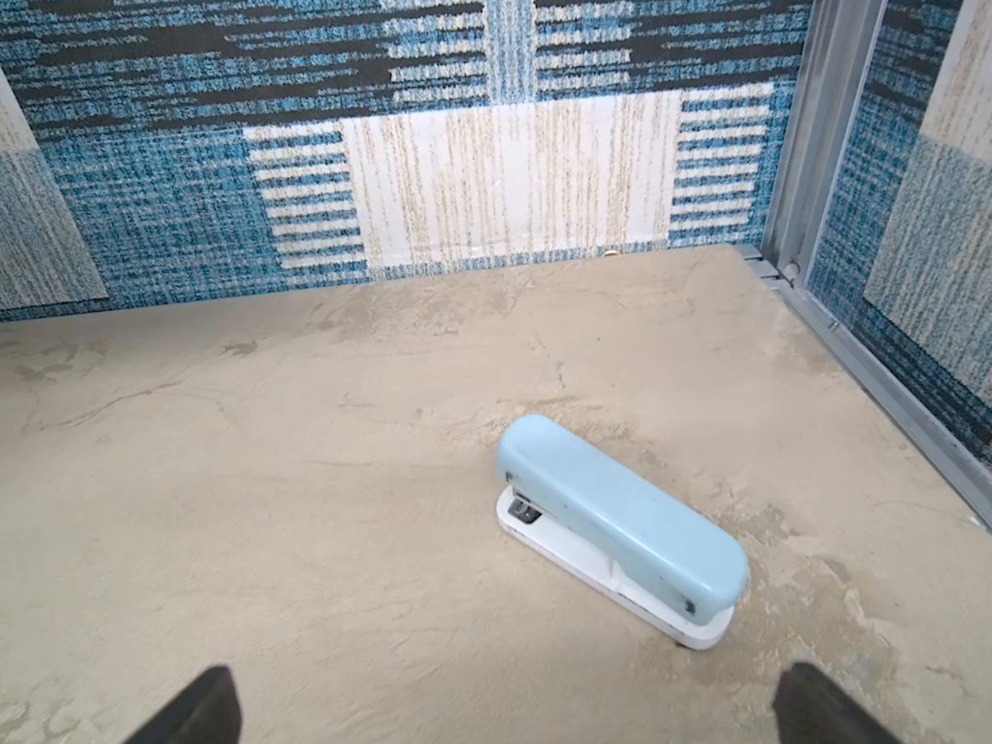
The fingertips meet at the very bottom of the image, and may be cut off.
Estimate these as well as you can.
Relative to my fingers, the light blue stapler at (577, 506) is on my right.
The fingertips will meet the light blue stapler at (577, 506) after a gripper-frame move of 2.5 cm to the right, 5.0 cm down and 11.3 cm forward.
